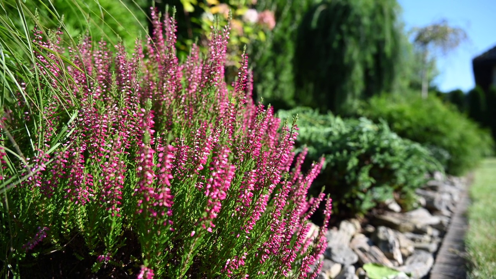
Give me the depth of the rock at <407, 220>.
The distance from the camera to the rock at <407, 220> is 1.56 m.
